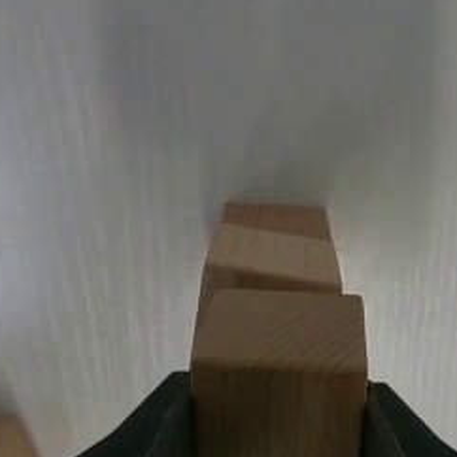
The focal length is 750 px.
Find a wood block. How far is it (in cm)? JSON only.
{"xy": [280, 355], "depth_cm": 12.7}
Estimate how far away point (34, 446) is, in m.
0.24
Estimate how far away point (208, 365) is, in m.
0.13
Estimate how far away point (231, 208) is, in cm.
20.4
